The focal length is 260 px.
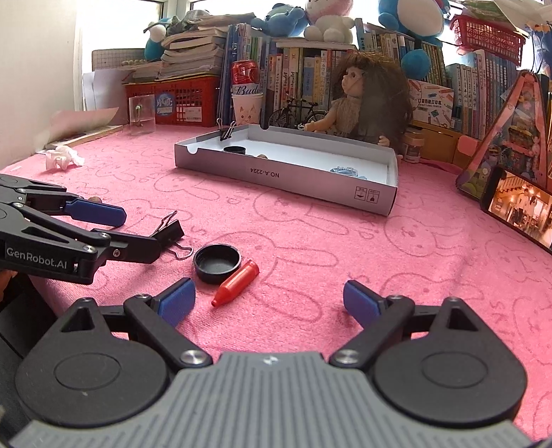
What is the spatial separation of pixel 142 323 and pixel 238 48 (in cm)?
70.7

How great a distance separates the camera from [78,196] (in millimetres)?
180

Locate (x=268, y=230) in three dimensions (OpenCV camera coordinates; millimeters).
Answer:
(-7, 6, 237)

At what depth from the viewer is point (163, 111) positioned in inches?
28.38

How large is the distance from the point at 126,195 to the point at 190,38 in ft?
1.903

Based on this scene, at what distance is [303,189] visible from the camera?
298 mm

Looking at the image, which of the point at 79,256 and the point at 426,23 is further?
the point at 426,23

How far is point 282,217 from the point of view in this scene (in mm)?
258

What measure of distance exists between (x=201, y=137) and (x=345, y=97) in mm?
318

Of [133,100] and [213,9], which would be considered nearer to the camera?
[133,100]

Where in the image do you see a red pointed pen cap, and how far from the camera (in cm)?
(237, 282), 16.5 cm

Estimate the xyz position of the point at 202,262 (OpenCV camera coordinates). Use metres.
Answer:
(-0.053, 0.028, 0.184)

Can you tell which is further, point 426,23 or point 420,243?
point 426,23

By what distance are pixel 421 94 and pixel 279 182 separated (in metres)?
0.444

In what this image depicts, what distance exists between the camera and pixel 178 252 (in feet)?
0.646

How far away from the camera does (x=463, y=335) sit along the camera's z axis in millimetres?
55

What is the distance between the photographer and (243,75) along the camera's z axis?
0.544 metres

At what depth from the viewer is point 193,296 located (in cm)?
13.4
